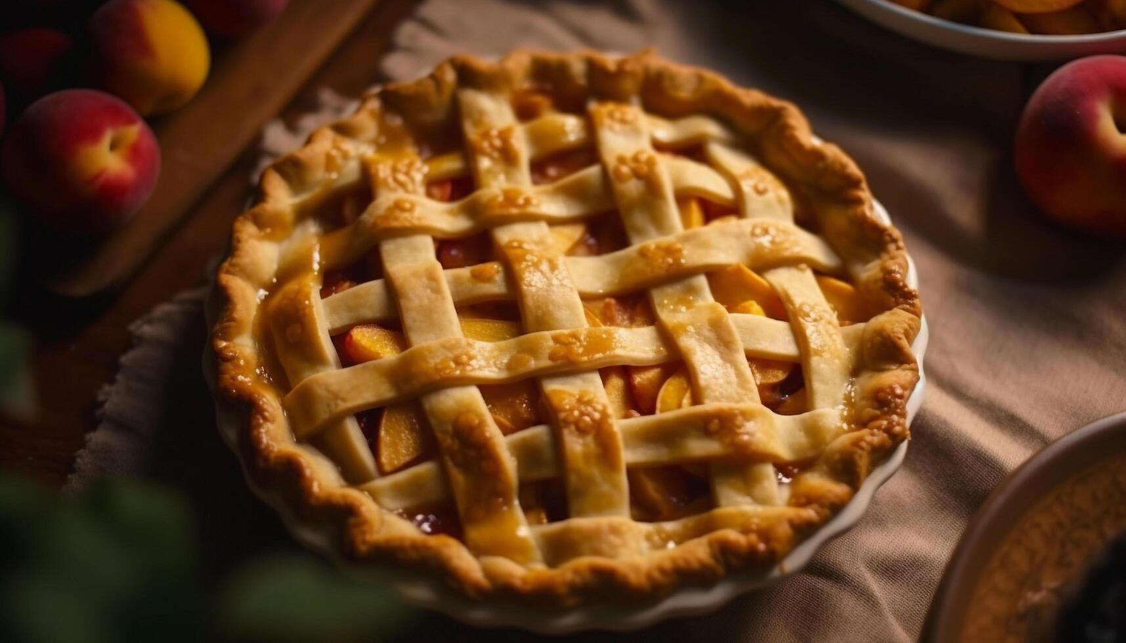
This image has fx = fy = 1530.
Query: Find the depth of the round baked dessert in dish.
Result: 550 millimeters.
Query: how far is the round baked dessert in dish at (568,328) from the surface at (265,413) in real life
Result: 111 millimeters.
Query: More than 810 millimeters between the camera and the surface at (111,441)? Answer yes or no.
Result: No.
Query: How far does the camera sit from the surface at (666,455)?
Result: 527 millimeters.
